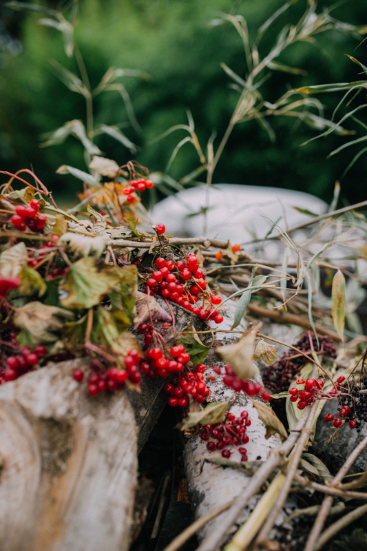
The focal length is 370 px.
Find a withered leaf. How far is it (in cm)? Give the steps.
Location: (41, 321)
Edges: (14, 319), (72, 319)
Size in pixels = 72 - 14 = 58 px
Physical size ~ 4.7 cm
Distance = focal length * physical size / size in pixels = 370 * 4.7 / 58 = 30.0 cm
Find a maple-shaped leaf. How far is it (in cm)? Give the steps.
Location: (149, 310)
Edges: (135, 302), (171, 321)
Size in pixels = sqrt((171 - 135)**2 + (321 - 302)**2) = 41 px
Physical size ~ 3.7 cm
Distance = focal length * physical size / size in pixels = 370 * 3.7 / 41 = 33.4 cm
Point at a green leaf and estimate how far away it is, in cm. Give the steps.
Location: (89, 283)
Edges: (59, 298), (121, 267)
Size in pixels = sqrt((121 - 59)**2 + (298 - 267)**2) = 69 px
Physical size ~ 5.5 cm
Distance = focal length * physical size / size in pixels = 370 * 5.5 / 69 = 29.5 cm
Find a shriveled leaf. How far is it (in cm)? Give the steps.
Location: (339, 303)
Edges: (338, 270), (341, 339)
Size in pixels = sqrt((341 - 338)**2 + (339 - 270)**2) = 69 px
Physical size ~ 8.3 cm
Distance = focal length * physical size / size in pixels = 370 * 8.3 / 69 = 44.5 cm
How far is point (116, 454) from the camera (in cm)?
28.4
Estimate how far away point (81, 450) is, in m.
0.275
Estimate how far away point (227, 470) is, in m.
0.328
